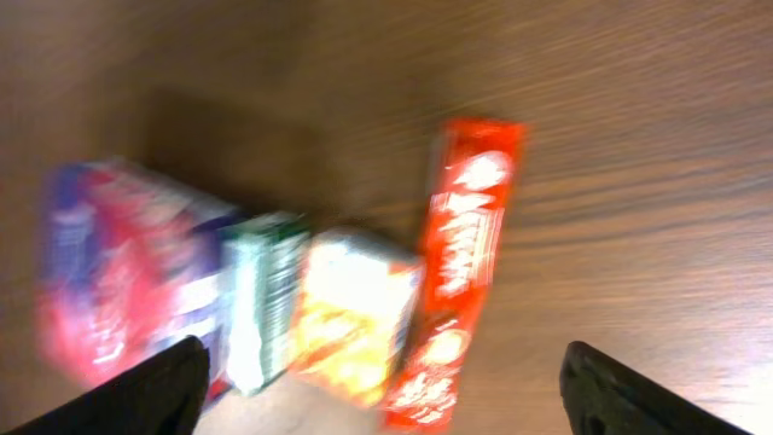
**Question:** Looking down the gripper's axis, how far ahead of the tips is the small dark green packet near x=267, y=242? [millimeters]
**Answer:** 103 mm

**Question:** In which direction and by how much should the end effector translate sideways to align with the small dark green packet? [millimeters]
**Answer:** 59 mm to the left

